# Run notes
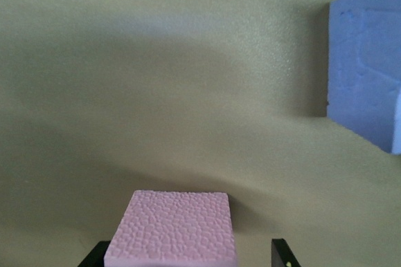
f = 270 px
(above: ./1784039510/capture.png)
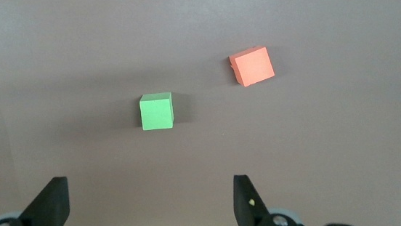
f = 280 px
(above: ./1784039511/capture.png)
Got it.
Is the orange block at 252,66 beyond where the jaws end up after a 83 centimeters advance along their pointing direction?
no
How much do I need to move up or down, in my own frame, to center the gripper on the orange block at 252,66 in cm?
up by 3.7 centimeters
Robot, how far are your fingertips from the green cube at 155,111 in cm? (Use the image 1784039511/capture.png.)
38.7 centimeters
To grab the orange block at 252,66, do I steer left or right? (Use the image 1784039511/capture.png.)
right
